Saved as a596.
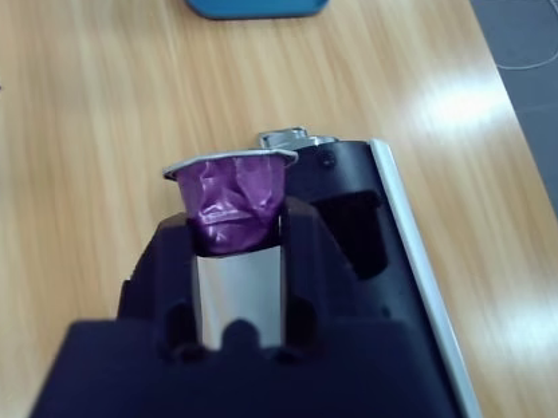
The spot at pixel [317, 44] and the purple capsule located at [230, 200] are 39.2 centimeters apart.
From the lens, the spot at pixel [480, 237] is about 44.4 centimeters away.
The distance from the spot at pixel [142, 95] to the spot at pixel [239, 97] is 9.6 centimeters.
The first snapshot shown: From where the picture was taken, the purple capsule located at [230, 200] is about 10.8 centimeters away.
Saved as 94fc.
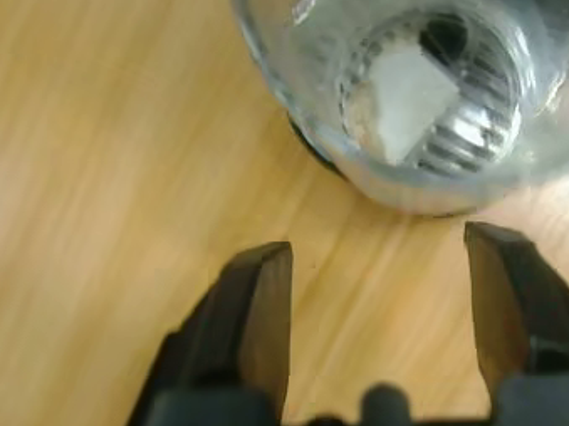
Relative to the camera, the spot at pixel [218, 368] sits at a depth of 7.2 centimeters.
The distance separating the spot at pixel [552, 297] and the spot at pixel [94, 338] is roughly 17.2 centimeters.
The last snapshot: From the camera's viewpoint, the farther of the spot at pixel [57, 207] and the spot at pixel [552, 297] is the spot at pixel [57, 207].
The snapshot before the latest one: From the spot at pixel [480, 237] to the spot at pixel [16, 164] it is 46.5 centimeters.
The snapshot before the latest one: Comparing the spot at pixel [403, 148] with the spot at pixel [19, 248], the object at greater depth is the spot at pixel [403, 148].
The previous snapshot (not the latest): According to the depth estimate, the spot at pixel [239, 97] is 41.2 centimeters from the camera.
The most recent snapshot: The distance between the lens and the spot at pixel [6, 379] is 20.5 centimeters.
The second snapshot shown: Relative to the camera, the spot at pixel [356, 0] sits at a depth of 16.2 centimeters.
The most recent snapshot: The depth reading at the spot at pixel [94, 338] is 19.9 centimeters.
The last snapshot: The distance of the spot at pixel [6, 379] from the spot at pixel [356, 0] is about 18.7 centimeters.
